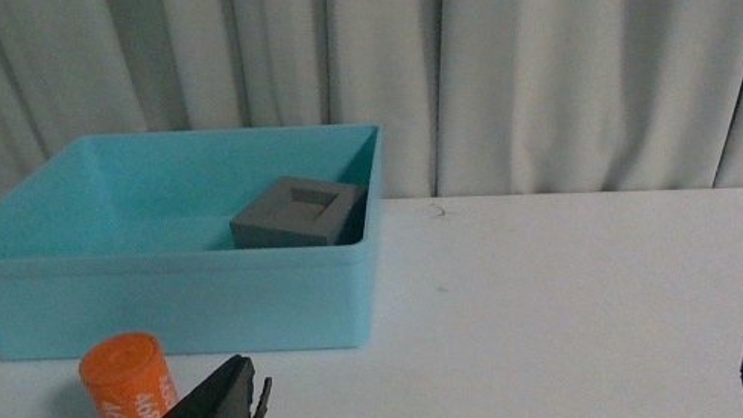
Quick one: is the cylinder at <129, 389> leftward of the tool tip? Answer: yes
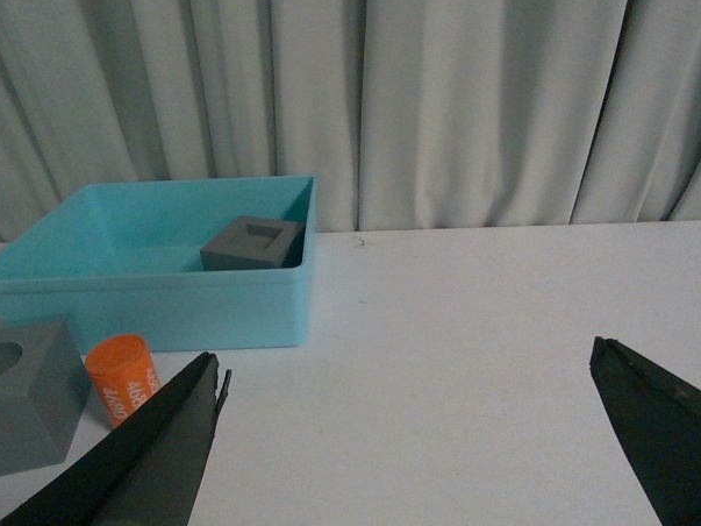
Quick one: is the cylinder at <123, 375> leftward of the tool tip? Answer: yes
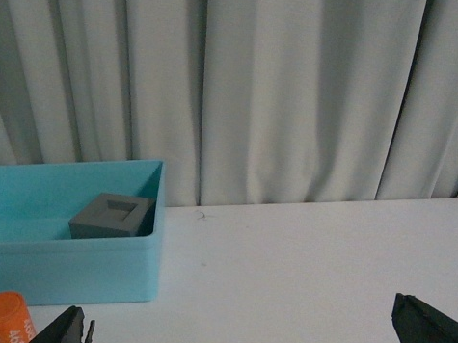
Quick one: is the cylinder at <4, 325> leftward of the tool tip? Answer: yes
